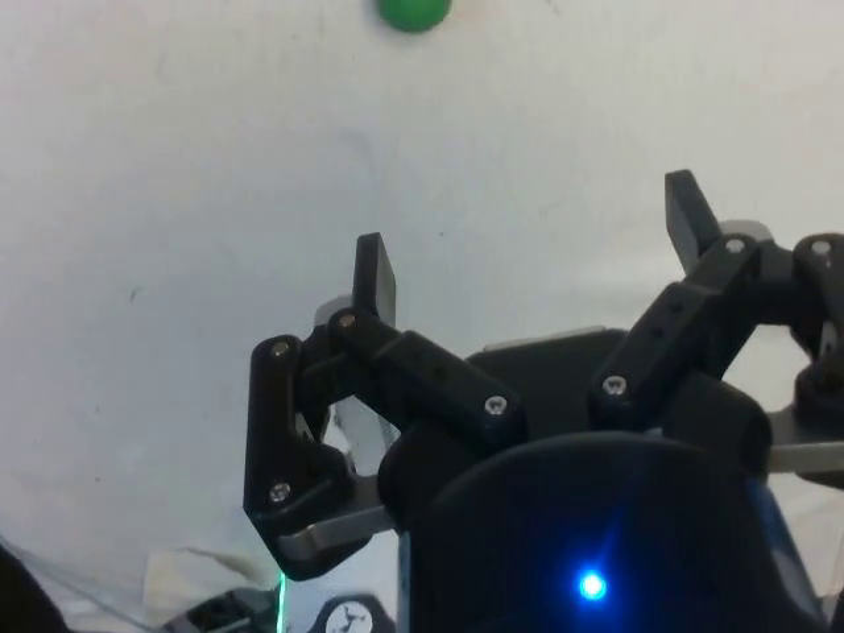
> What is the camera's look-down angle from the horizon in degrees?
53
